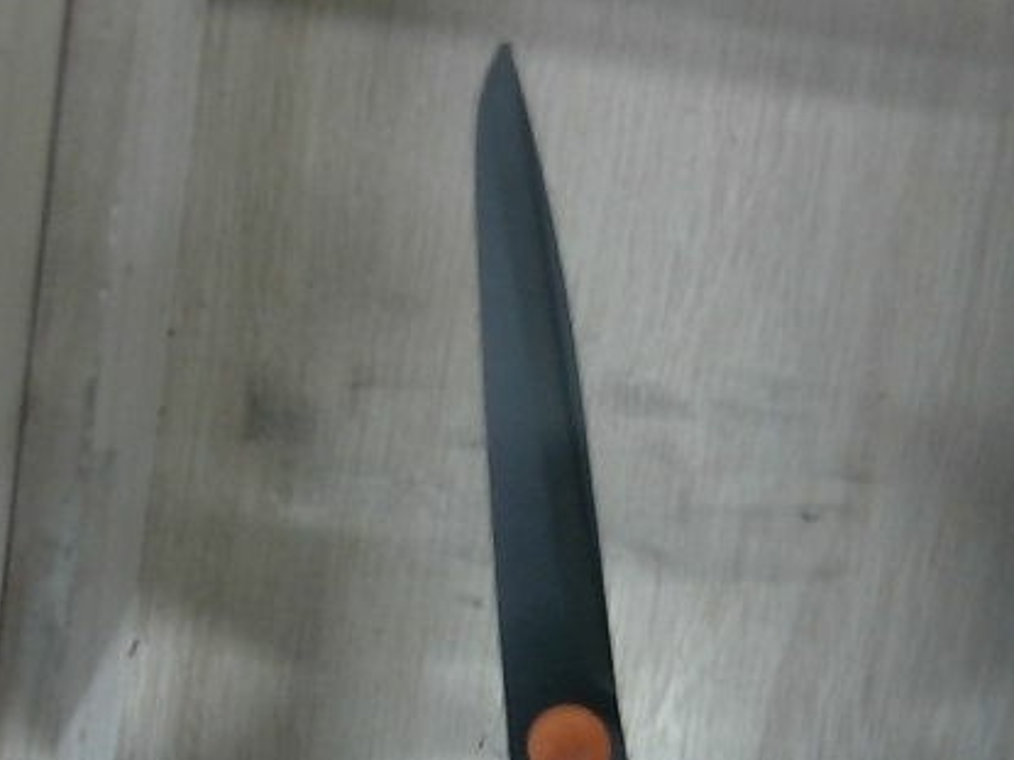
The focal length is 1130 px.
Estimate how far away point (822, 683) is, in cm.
20.3
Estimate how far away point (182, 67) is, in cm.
17.8
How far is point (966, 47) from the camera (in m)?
0.19
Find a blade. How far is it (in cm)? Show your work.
Pixel: (553, 624)
Opposite edges: (488, 476), (588, 464)
Apparent size = sqrt((588 - 488)**2 + (476 - 464)**2) = 101 px
Physical size ~ 1.3 cm
Distance = focal length * physical size / apparent size = 1130 * 1.3 / 101 = 14.5 cm
